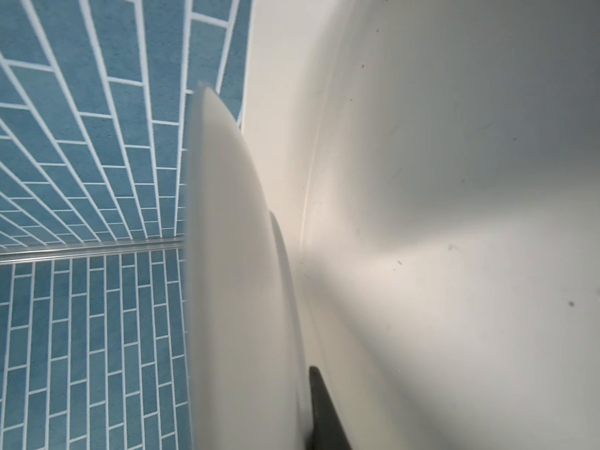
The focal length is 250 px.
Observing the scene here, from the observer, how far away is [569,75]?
11.4cm

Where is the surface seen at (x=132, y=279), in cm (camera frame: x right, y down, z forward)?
(-52.1, 15.7, 75.0)

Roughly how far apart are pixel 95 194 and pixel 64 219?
0.517 feet

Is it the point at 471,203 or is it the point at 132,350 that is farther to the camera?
the point at 132,350

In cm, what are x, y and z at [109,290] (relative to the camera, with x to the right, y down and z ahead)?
(-56.7, 18.2, 71.4)

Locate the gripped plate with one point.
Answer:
(227,273)

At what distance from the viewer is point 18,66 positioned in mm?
242

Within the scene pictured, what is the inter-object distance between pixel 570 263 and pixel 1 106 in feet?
1.67

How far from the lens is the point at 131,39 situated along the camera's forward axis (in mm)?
249

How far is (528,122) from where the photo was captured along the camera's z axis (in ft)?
0.41

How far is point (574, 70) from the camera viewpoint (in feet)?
0.37

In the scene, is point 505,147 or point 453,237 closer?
point 505,147

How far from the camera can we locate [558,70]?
0.384 ft

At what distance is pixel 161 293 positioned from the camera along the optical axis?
0.78m

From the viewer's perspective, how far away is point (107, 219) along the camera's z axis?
23.45 inches

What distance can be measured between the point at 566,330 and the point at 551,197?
0.180ft

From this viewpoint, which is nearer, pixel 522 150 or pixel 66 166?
pixel 522 150

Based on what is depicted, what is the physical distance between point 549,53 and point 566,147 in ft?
0.13
